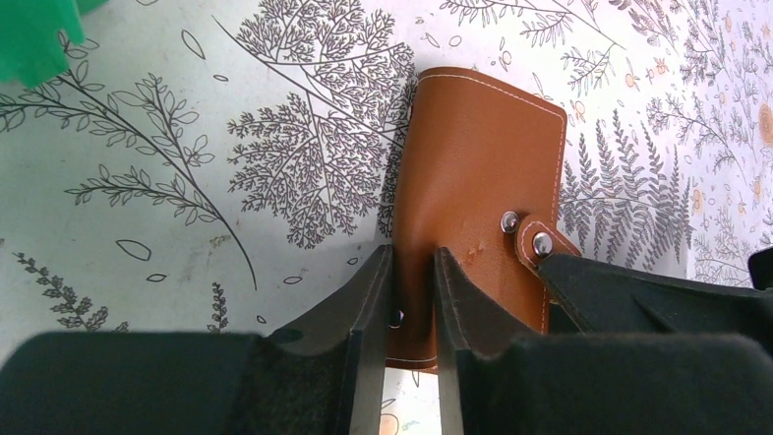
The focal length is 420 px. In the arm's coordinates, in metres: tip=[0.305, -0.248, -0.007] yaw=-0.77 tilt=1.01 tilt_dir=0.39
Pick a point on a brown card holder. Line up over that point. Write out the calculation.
Brown card holder: pixel (485, 142)
Going straight down, the gripper lands at: (412, 256)
Offset right in the picture ≈ 0.027 m
Offset up in the picture ≈ 0.041 m
Picture right, in the arm's axes = (cos(yaw), sin(yaw)) = (cos(-0.77), sin(-0.77)) = (0.718, -0.696)
Picture up, in the arm's axes = (-sin(yaw), cos(yaw)) = (0.696, 0.718)
Move = offset right × picture right + offset up × picture up = 0.027 × (0.718, -0.696) + 0.041 × (0.696, 0.718) = (0.048, 0.011) m
New position = tip + move = (0.305, -0.248) + (0.048, 0.011) = (0.353, -0.237) m
Length of the move = √(0.048² + 0.011²) = 0.049 m
Lined up already (within 0.02 m)? 0.049 ≥ 0.02, so no
